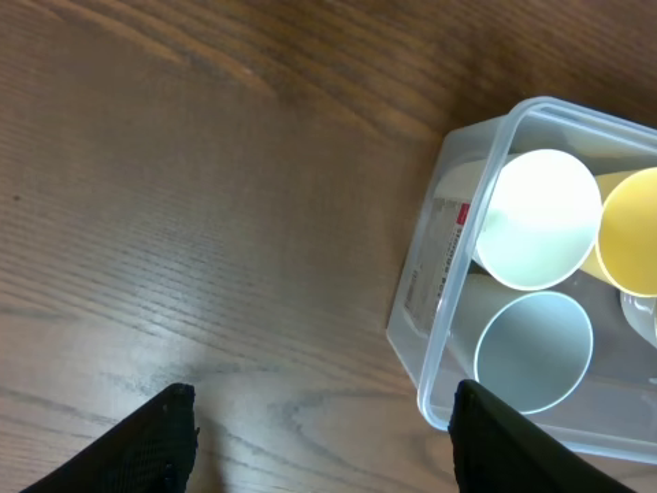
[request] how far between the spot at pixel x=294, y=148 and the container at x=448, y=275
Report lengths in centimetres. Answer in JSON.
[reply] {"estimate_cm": 13.5}
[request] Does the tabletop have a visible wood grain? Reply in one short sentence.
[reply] Yes, the tabletop has a visible wood grain.
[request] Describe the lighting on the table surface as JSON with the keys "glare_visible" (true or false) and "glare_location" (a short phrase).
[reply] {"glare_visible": true, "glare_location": "lower left part of the table"}
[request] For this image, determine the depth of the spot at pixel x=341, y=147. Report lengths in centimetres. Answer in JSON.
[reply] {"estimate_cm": 30.7}
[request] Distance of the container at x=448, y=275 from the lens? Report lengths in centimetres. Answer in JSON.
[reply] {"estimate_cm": 23.6}
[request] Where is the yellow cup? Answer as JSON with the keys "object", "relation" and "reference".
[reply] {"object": "yellow cup", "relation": "in", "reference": "clear plastic bin"}
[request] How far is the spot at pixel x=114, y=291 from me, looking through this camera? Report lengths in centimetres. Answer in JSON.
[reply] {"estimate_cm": 29.6}
